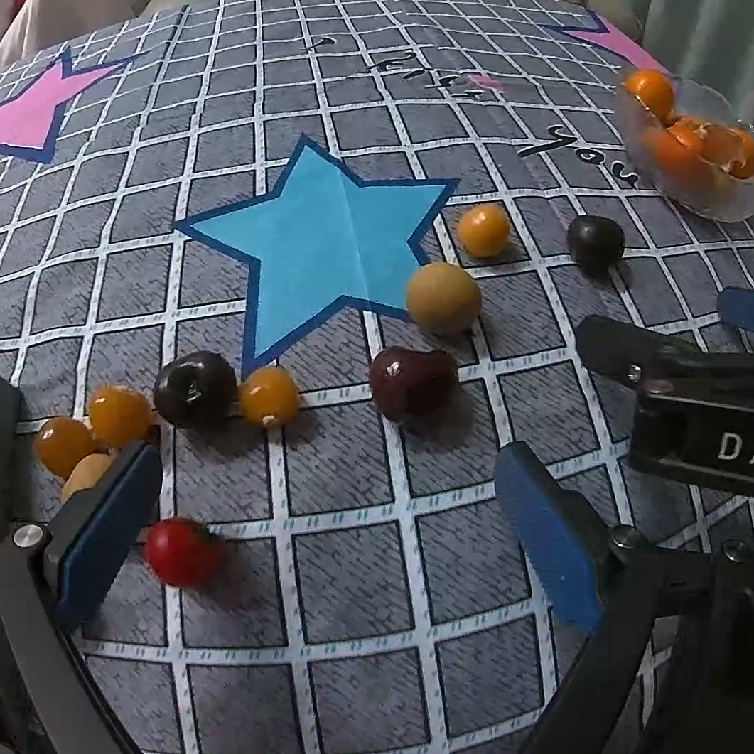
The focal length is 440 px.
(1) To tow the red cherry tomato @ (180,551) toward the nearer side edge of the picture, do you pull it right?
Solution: no
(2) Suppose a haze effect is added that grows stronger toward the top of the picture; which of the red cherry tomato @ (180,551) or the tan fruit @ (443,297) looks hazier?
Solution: the tan fruit
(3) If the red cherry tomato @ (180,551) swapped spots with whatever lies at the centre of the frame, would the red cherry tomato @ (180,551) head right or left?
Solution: right
